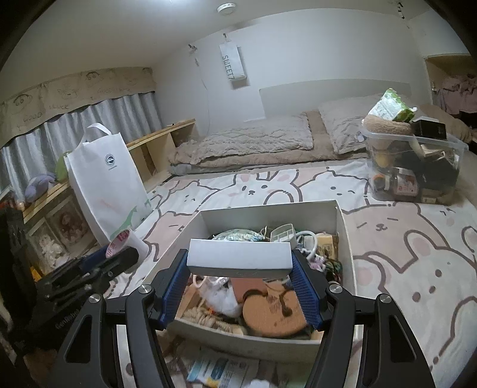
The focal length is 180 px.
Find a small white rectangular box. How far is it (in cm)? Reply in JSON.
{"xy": [238, 258], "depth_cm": 10.4}
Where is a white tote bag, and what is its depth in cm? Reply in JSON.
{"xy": [106, 181], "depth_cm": 50.2}
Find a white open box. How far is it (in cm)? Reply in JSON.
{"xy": [268, 211], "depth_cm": 37.2}
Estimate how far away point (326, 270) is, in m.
0.237
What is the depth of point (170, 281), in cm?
7.8
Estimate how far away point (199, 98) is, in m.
1.229
